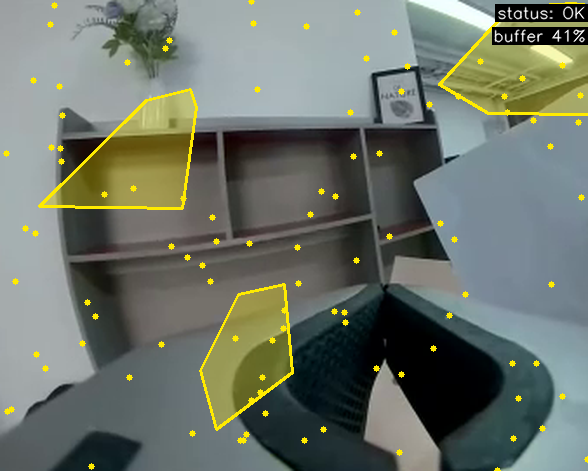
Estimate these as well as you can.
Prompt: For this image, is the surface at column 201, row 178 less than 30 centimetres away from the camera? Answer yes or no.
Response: No

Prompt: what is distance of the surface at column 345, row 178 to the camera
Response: 71 centimetres

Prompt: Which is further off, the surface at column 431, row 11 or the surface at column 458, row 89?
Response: The surface at column 458, row 89

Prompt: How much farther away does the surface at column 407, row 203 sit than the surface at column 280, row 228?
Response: 17 centimetres

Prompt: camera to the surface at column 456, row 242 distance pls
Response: 24 centimetres

